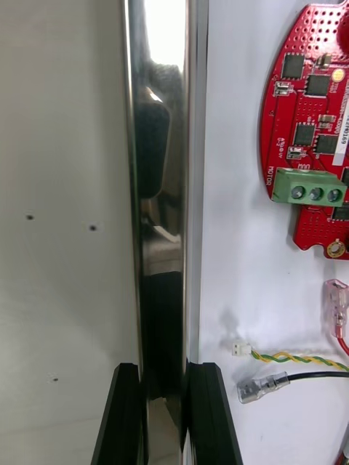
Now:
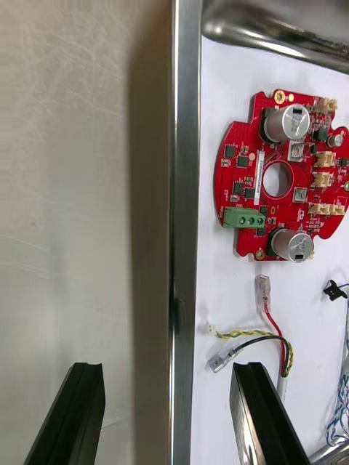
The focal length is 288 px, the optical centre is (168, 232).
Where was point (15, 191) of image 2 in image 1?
out of view
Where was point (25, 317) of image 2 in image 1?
out of view
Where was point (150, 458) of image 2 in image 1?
out of view
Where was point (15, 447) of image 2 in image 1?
out of view
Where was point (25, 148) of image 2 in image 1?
out of view
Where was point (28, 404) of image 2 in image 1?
out of view
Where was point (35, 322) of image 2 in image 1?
out of view
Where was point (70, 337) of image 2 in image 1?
out of view
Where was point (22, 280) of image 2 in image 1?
out of view
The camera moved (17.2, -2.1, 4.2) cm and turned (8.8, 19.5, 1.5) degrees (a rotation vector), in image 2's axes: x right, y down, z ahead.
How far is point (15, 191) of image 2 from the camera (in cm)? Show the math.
Match in image 1: out of view, so can't triangulate
Depth ~ 11.0 cm
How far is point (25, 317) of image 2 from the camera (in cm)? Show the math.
Match in image 1: out of view, so can't triangulate
Depth ~ 12.0 cm
